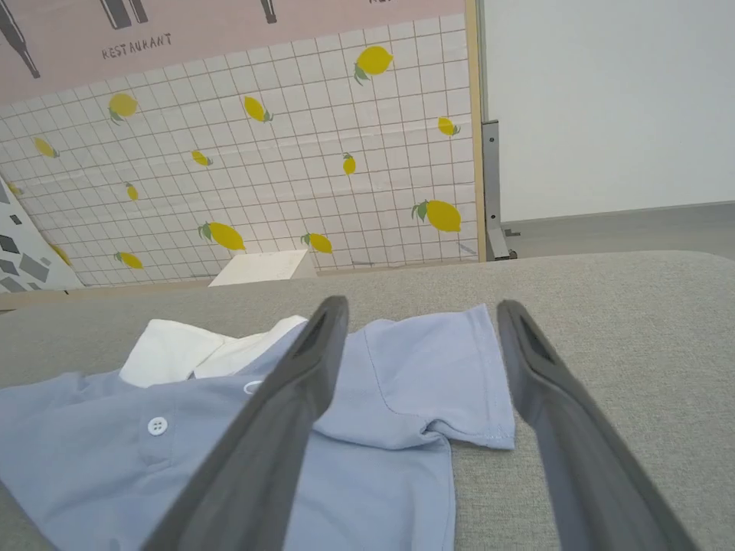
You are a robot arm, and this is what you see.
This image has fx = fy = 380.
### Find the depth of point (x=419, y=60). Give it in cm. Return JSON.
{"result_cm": 73.3}

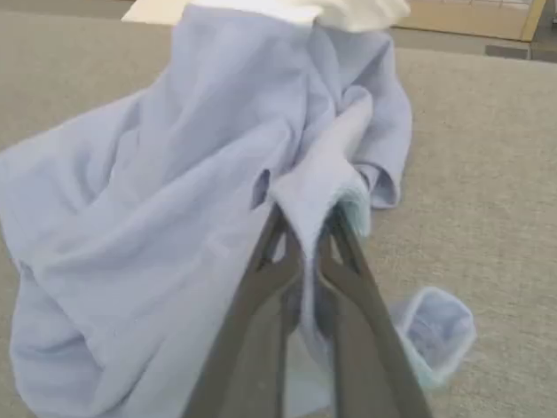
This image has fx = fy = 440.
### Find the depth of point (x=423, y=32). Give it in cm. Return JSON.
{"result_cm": 80.3}

